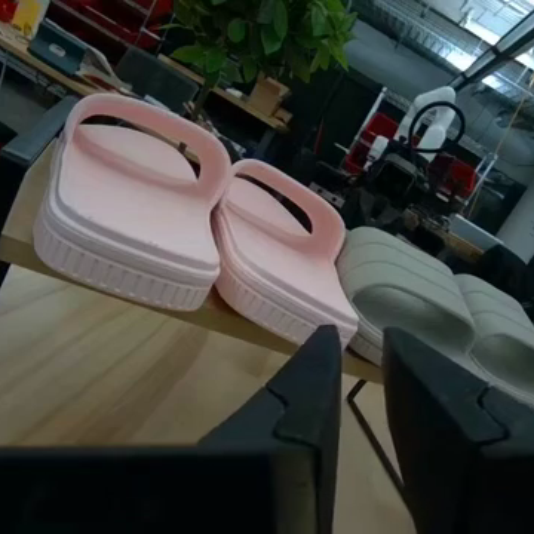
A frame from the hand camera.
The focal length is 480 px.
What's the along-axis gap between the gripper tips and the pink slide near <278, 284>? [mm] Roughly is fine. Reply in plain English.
143 mm along the approach axis.
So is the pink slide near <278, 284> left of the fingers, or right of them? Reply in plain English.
Left, as far as I can tell.
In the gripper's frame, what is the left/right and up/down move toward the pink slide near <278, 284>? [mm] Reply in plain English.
The gripper should go 33 mm to the left and 38 mm down.
